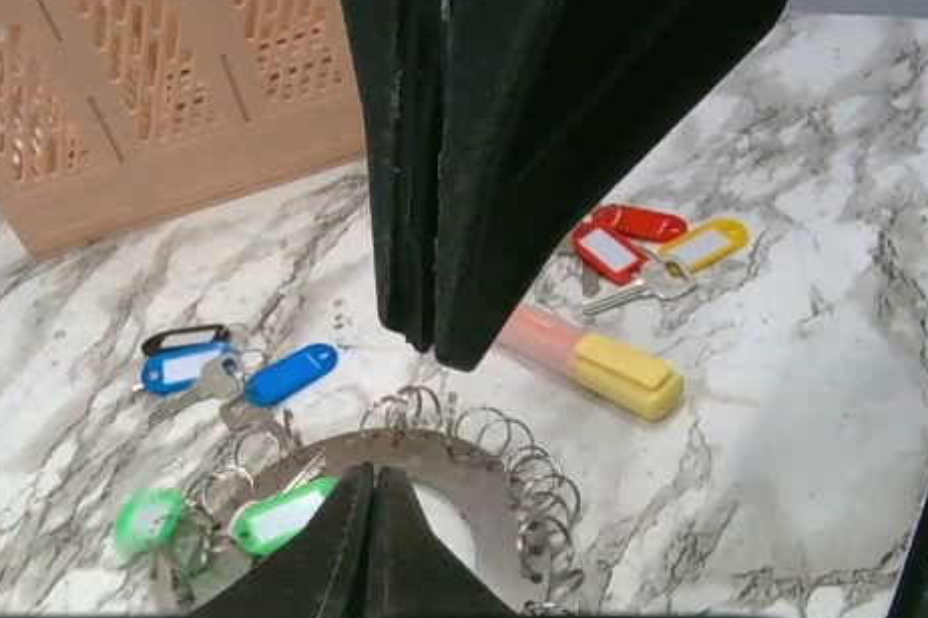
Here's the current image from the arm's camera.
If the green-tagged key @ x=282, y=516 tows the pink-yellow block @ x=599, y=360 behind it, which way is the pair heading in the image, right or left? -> left
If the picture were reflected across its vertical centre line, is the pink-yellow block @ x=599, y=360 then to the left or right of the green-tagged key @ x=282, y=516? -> left
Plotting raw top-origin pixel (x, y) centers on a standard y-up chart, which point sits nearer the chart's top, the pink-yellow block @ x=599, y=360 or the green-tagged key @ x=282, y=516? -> the green-tagged key
